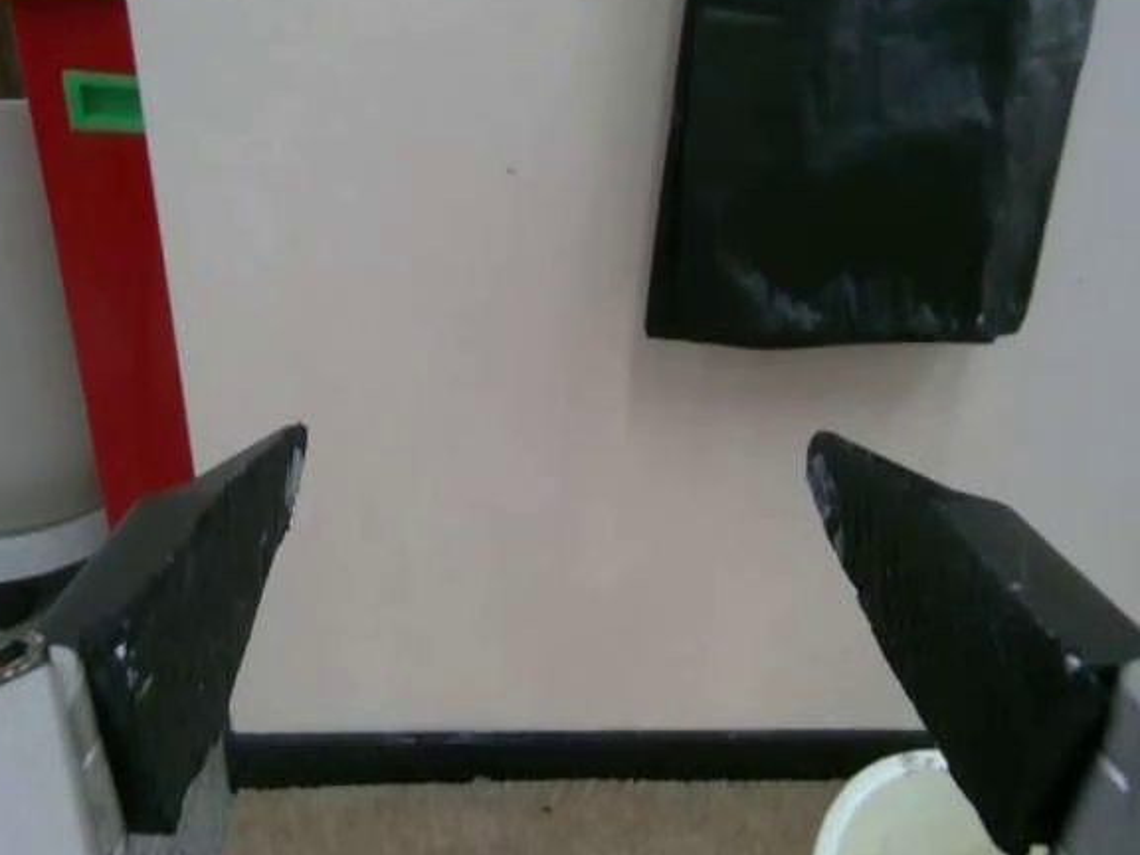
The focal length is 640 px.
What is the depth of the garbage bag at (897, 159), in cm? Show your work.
Real size ~ 28.6 cm
Edge pixels: (667, 159), (1059, 159)
Size in pixels = 1059 - 667 = 392 px
Depth = focal length * real size / size in pixels = 640 * 28.6 / 392 = 46.7 cm
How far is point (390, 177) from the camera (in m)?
0.49
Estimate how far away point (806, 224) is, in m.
0.45
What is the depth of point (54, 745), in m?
0.06
